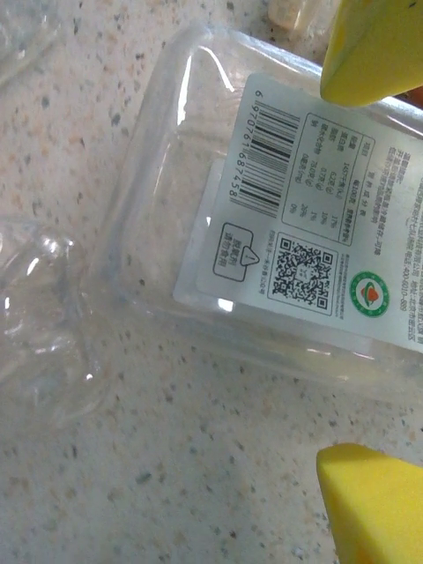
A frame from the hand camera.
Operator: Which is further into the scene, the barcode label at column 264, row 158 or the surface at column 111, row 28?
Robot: the surface at column 111, row 28
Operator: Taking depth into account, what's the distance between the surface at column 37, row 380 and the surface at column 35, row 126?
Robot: 0.093 metres
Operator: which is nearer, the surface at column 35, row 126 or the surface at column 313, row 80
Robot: the surface at column 35, row 126
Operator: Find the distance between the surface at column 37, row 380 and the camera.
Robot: 0.120 metres
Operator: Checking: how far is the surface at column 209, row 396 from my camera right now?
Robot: 0.131 metres
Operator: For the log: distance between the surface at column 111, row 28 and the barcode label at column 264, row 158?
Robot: 0.099 metres
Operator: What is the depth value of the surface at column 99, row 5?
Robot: 0.135 metres
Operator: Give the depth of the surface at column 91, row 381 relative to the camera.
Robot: 0.123 metres
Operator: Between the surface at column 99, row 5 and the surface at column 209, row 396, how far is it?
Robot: 0.160 metres
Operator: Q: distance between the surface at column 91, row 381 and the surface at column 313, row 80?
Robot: 0.157 metres
